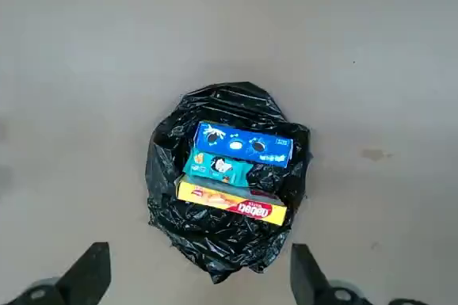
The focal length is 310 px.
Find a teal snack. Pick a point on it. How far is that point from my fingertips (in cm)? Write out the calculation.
Where the fingertips would meet: at (202, 249), depth ≈ 15.6 cm
Teal snack: at (214, 166), depth ≈ 58.9 cm
Forward = object depth − fingertip depth = 58.9 − 15.6 = 43.3 cm
Right of the fingertips ≈ 0.0 cm
Down from the fingertips ≈ -1.7 cm
Distance = √(forward² + right² + down²) = √(43.3² + 0.0² + (-1.7)²) = 43.3 cm
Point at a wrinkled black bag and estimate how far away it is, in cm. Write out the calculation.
Pixel: (223, 242)
Edges: (172, 242), (283, 116)
Span in the image = √((283 − 172)² + (242 − 116)²) = 168 px
Physical span ≈ 32.7 cm
Depth = focal length × physical span / span in the image = 310 × 32.7 / 168 = 60.3 cm
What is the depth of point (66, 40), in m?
0.589
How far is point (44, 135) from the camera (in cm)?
62.3
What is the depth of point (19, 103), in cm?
61.1
